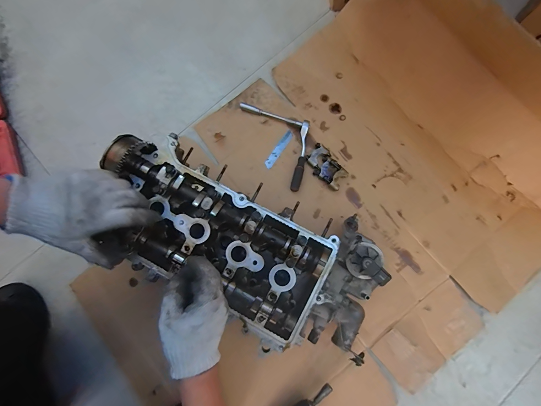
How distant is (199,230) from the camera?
1.397 feet

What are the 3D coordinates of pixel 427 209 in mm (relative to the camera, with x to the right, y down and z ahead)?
(315, 14, 542)

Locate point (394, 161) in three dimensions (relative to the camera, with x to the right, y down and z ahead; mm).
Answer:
(259, -87, 566)

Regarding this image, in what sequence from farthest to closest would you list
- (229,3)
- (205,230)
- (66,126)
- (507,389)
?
(229,3) → (66,126) → (507,389) → (205,230)

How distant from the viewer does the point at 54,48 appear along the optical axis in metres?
0.641

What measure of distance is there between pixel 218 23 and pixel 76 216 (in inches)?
22.08

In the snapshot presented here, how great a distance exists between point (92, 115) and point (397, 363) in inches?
31.53

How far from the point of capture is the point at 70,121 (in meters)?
0.600

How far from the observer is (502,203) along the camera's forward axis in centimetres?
54.4

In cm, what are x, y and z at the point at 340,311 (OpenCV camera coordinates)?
(11.8, 18.3, 45.6)

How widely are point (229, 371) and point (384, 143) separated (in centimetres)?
56.0

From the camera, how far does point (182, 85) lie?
2.055ft

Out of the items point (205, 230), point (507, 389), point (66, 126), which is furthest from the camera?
point (66, 126)

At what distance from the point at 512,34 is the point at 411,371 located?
2.036 feet

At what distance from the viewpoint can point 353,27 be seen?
58.9 cm

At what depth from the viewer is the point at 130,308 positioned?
20.53 inches

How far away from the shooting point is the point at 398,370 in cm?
48.8

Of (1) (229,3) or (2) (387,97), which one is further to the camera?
(1) (229,3)

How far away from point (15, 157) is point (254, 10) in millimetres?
635

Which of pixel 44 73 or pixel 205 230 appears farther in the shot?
pixel 44 73

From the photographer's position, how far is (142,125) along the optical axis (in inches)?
24.11

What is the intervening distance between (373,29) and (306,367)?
0.691 meters

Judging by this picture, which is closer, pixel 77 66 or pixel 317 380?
pixel 317 380
